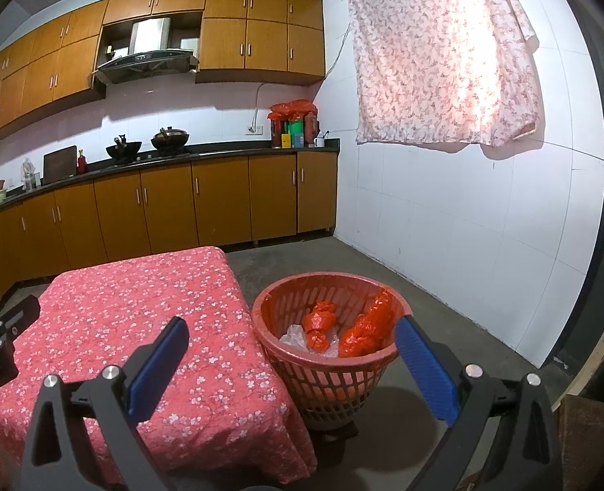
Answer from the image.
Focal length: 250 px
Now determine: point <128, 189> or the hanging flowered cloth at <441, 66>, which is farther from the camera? Point <128, 189>.
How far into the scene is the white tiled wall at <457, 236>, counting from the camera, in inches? 44.0 inches.
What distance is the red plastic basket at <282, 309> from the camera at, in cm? 49.7 centimetres.
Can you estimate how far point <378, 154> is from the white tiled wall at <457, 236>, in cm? 77.6 centimetres.
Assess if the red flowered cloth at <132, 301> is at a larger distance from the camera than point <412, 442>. No.
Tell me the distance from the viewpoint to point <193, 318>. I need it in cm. 38.1 centimetres.
